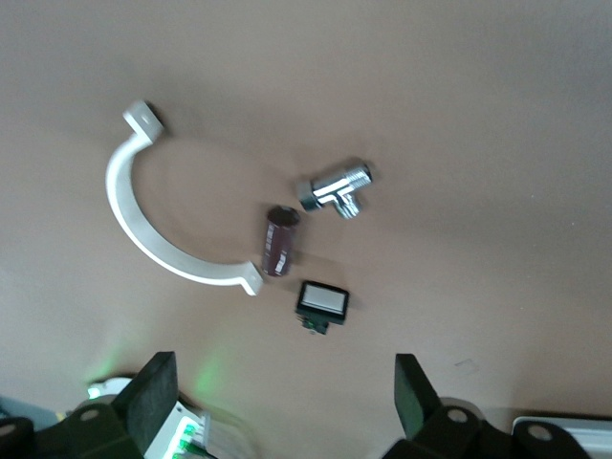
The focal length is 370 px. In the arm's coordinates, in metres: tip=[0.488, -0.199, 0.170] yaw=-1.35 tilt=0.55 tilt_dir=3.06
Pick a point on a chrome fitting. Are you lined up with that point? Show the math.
Chrome fitting: at (337, 187)
Where the gripper would land: (331, 198)
Gap right in the picture ≈ 0.004 m
Gap up in the picture ≈ 0.009 m
Picture right, in the arm's axes = (cos(yaw), sin(yaw)) = (cos(-1.35), sin(-1.35)) = (0.219, -0.976)
Picture up, in the arm's axes = (-sin(yaw), cos(yaw)) = (0.976, 0.219)
Move = gap right * picture right + gap up * picture up = 0.004 * (0.219, -0.976) + 0.009 * (0.976, 0.219) = (0.010, -0.002) m
Goal = tip + move = (0.488, -0.199) + (0.010, -0.002) = (0.498, -0.201) m
Distance to move = sqrt(0.010^2 + (-0.002)^2) = 0.010 m
Lined up (within 0.02 m)? 0.010 < 0.02, so yes
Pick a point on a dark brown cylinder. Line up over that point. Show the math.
Dark brown cylinder: at (279, 242)
Where the gripper would land: (331, 198)
Gap right in the picture ≈ -0.043 m
Gap up in the picture ≈ -0.044 m
Picture right, in the arm's axes = (cos(yaw), sin(yaw)) = (cos(-1.35), sin(-1.35)) = (0.219, -0.976)
Picture up, in the arm's axes = (-sin(yaw), cos(yaw)) = (0.976, 0.219)
Move = gap right * picture right + gap up * picture up = -0.043 * (0.219, -0.976) + (-0.044) * (0.976, 0.219) = (-0.052, 0.032) m
Goal = tip + move = (0.488, -0.199) + (-0.052, 0.032) = (0.436, -0.167) m
Distance to move = sqrt((-0.052)^2 + 0.032^2) = 0.061 m
Already lined up (within 0.02 m)? 0.061 >= 0.02, so no
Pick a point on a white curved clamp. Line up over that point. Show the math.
White curved clamp: at (142, 229)
Where the gripper would land: (331, 198)
Gap right in the picture ≈ -0.186 m
Gap up in the picture ≈ -0.058 m
Picture right, in the arm's axes = (cos(yaw), sin(yaw)) = (cos(-1.35), sin(-1.35)) = (0.219, -0.976)
Picture up, in the arm's axes = (-sin(yaw), cos(yaw)) = (0.976, 0.219)
Move = gap right * picture right + gap up * picture up = -0.186 * (0.219, -0.976) + (-0.058) * (0.976, 0.219) = (-0.097, 0.169) m
Goal = tip + move = (0.488, -0.199) + (-0.097, 0.169) = (0.391, -0.030) m
Distance to move = sqrt((-0.097)^2 + 0.169^2) = 0.195 m
Already lined up (within 0.02 m)? 0.195 >= 0.02, so no
